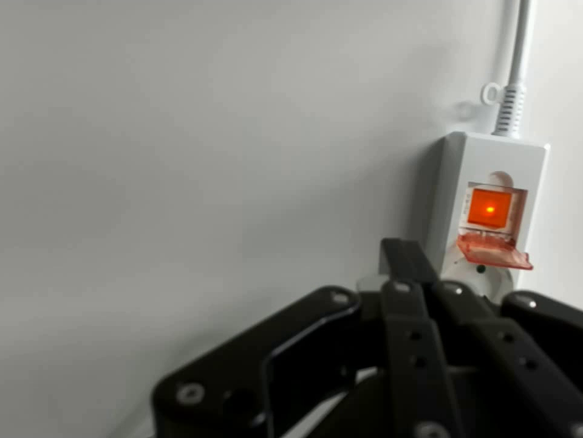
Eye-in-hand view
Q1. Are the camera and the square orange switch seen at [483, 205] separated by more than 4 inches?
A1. yes

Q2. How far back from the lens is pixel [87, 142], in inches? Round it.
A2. 12

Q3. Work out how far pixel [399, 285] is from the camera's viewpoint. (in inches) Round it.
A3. 5

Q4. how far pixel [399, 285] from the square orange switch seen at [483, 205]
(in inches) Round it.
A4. 6

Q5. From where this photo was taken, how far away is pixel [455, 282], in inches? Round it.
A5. 5

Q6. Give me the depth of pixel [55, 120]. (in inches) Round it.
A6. 12

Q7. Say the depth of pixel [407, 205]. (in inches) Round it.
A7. 11

